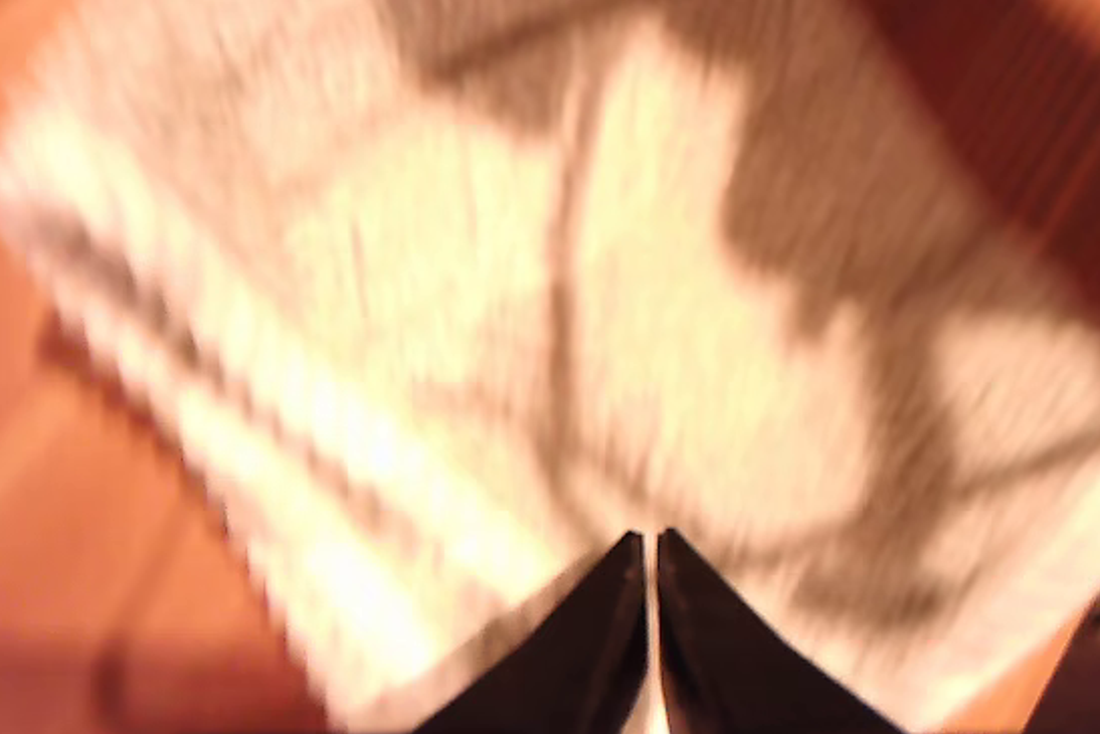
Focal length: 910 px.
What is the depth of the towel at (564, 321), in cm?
17.5
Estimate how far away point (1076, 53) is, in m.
0.20
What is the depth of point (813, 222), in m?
0.18
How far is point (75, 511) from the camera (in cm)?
14.6
